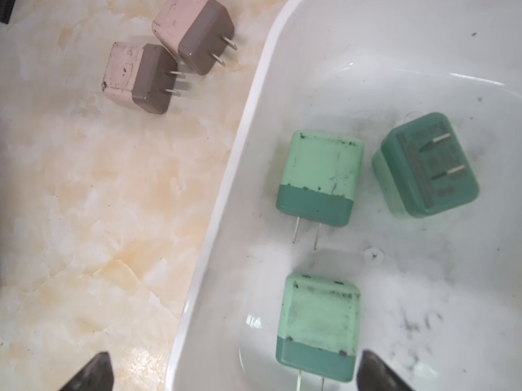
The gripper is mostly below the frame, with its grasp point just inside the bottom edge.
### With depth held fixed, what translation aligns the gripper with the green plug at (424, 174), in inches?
Right: 3.3 inches and up: 1.8 inches

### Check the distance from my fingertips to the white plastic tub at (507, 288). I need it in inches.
6.3 inches

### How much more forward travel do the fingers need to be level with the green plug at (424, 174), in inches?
2.5 inches

